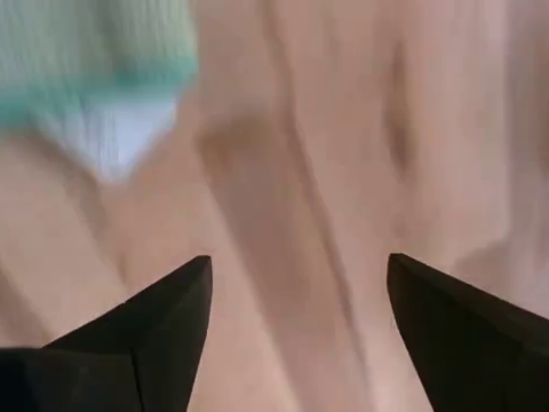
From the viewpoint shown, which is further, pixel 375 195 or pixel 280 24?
pixel 375 195

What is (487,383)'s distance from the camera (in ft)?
0.214

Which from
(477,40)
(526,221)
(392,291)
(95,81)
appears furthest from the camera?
(526,221)

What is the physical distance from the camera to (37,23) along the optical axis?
4.47 inches

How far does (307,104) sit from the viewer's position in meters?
0.143

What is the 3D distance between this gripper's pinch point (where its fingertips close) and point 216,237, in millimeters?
58

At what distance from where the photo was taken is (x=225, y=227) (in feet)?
0.510

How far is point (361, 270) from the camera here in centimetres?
18.1

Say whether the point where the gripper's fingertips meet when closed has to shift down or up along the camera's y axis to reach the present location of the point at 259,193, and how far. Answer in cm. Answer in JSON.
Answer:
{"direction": "up", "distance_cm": 2.4}

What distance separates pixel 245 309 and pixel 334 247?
0.167 ft

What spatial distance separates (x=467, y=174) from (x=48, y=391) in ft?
0.588

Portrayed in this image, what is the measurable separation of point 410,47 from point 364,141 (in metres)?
0.039

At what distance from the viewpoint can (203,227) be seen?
153 mm

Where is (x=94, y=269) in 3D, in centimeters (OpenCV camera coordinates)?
(-7.4, 2.6, 14.9)

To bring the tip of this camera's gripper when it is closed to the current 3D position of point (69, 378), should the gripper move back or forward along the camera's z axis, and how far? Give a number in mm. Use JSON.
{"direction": "back", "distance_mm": 68}

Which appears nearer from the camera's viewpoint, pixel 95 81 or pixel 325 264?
pixel 95 81

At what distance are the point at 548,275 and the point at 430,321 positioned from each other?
0.179 m

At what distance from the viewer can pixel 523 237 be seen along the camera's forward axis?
0.645 ft

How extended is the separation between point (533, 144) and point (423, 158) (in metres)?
0.057

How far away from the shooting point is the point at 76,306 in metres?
0.153

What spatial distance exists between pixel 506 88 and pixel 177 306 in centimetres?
16.2

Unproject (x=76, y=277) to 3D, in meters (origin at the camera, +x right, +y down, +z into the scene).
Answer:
(-0.081, 0.029, 0.149)

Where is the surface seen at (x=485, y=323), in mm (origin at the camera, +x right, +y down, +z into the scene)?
(37, 21, 66)

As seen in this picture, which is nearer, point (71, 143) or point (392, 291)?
point (392, 291)

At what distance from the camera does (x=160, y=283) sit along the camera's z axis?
0.275ft

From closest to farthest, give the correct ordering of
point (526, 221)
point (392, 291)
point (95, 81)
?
point (392, 291) → point (95, 81) → point (526, 221)

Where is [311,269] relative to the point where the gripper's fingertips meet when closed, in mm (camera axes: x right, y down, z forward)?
(9, 11, 65)
